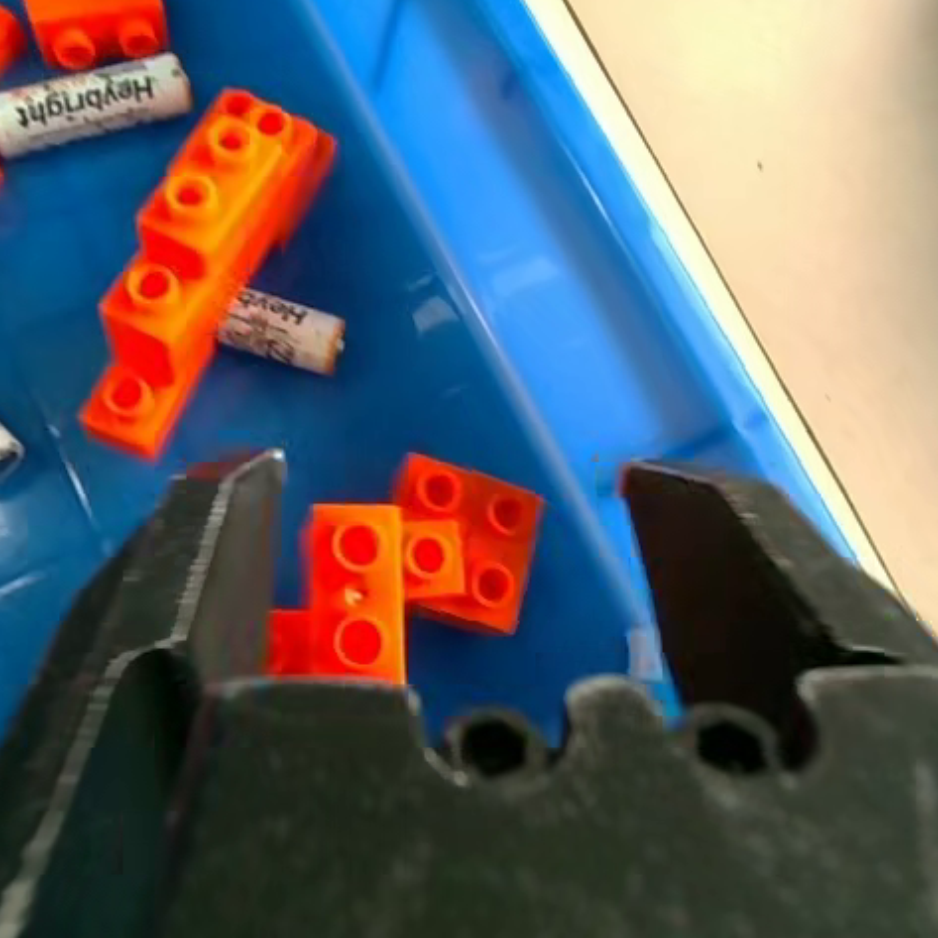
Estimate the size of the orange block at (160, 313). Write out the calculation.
True span ≈ 8.3 cm
Opposite edges: (90, 431), (282, 111)
Span in pixels = sqrt((282 - 90)^2 + (431 - 111)^2) = 373 px
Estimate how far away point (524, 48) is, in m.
0.166
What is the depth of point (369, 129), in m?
0.200
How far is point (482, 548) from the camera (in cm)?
16.3
